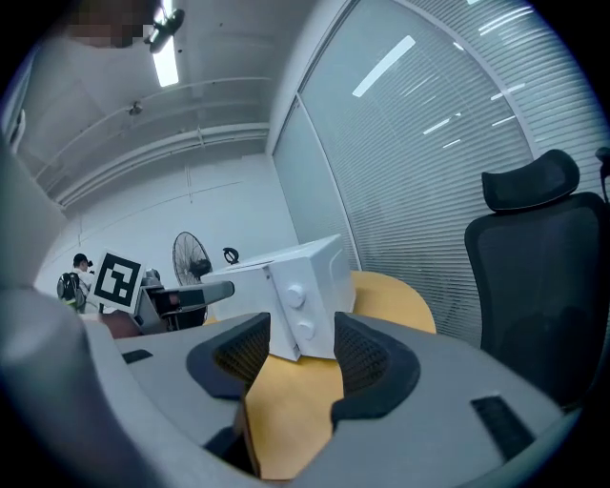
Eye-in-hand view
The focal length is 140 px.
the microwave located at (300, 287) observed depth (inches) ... 10
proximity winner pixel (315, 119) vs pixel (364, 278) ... pixel (364, 278)
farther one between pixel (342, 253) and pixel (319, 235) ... pixel (319, 235)
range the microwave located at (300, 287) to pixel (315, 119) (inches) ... 53
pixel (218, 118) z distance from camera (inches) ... 69
